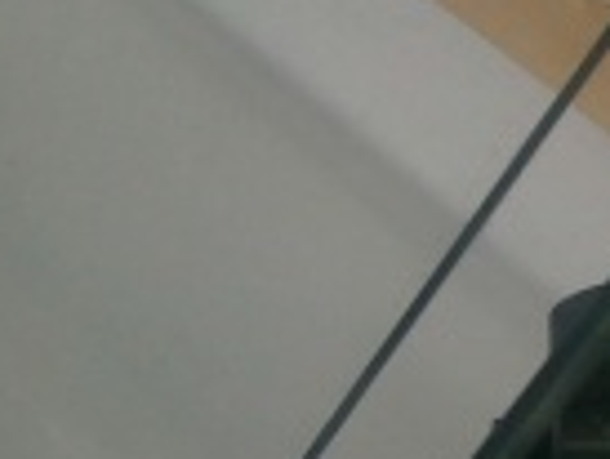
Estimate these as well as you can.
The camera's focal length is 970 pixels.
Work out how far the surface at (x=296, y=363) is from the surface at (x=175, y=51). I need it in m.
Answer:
~0.089 m
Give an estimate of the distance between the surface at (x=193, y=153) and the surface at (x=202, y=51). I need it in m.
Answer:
~0.034 m
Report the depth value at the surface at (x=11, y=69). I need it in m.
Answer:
~0.225 m
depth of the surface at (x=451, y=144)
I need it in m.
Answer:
~0.235 m
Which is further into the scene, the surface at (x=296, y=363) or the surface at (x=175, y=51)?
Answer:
the surface at (x=175, y=51)
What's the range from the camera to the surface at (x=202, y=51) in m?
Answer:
~0.241 m
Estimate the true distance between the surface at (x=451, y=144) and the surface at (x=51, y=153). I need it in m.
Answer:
~0.087 m
